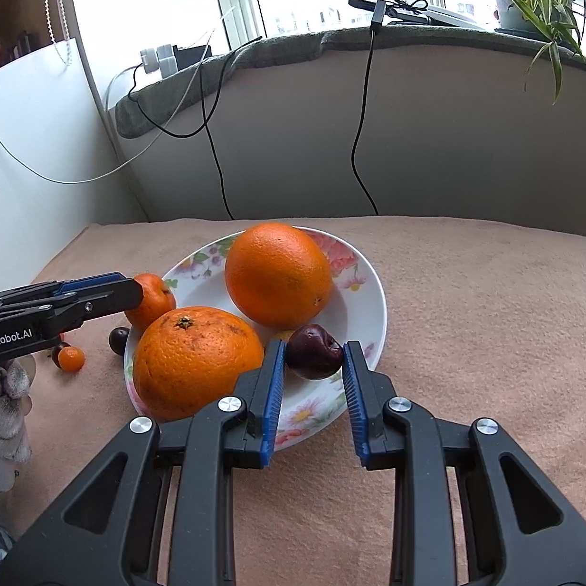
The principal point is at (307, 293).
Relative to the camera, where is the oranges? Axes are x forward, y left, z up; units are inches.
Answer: (4.7, 2.0, -1.5)
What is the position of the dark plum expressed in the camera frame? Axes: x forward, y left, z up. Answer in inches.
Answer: (4.4, -0.1, -1.2)
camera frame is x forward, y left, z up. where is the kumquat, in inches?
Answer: (7.8, 8.8, -3.1)
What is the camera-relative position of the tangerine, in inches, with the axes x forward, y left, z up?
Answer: (6.8, 4.1, -0.7)
